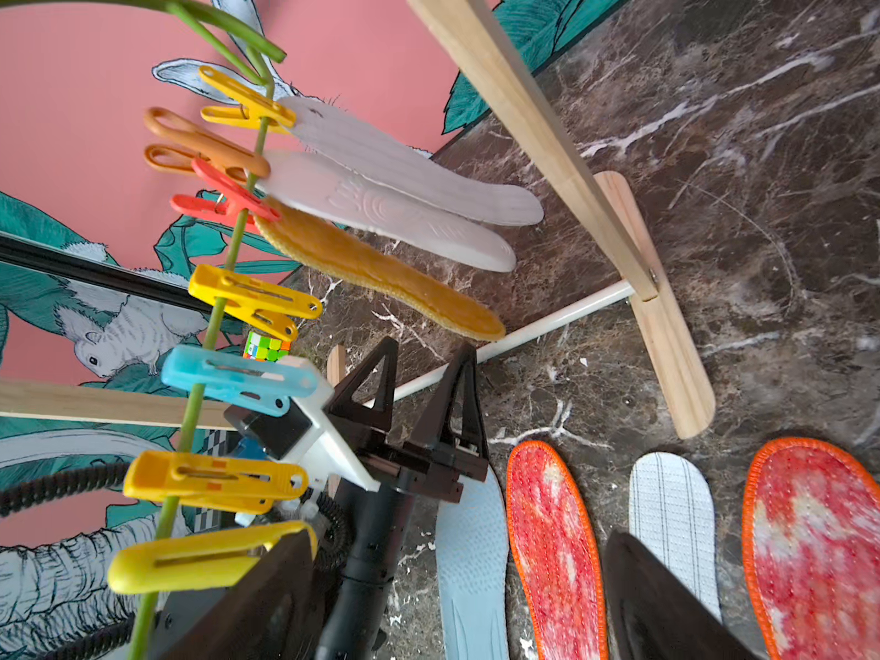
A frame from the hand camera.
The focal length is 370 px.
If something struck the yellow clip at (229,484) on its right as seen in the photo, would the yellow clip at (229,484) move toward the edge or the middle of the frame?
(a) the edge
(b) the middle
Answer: a
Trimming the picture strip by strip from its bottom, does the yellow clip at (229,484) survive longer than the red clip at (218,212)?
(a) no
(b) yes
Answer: a
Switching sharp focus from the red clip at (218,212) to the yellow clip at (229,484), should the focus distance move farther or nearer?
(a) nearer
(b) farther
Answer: a
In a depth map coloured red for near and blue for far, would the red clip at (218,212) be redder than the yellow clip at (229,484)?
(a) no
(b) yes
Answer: a
